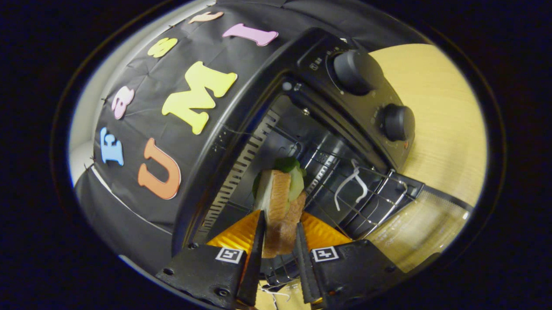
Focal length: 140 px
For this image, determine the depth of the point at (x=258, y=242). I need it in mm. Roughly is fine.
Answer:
75
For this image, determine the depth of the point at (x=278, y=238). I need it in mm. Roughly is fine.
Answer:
98
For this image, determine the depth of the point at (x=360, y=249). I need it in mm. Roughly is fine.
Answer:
49
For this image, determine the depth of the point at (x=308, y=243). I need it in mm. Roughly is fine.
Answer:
73
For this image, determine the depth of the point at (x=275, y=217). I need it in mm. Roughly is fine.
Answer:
104
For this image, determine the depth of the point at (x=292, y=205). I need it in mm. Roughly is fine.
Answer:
113
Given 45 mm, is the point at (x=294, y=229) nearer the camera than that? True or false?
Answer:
false
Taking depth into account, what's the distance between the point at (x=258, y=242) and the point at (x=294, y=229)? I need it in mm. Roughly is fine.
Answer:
38
